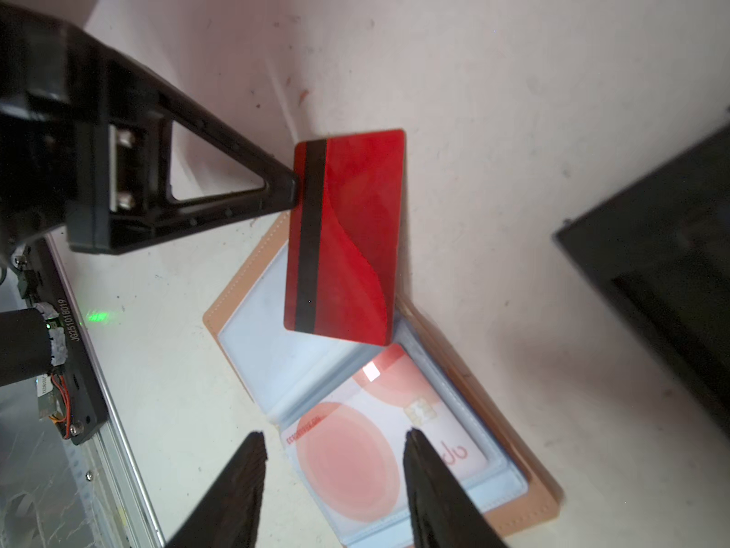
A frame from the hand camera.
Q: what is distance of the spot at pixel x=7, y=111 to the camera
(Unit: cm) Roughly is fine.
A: 8 cm or so.
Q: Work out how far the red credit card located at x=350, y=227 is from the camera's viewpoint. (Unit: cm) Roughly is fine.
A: I'd say 14 cm.
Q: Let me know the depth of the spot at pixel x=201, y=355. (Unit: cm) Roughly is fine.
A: 20 cm from the camera.
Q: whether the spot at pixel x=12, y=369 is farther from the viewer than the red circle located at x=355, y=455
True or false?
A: True
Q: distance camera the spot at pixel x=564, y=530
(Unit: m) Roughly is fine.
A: Around 0.12 m.
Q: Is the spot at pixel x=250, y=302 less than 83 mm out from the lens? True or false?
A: False
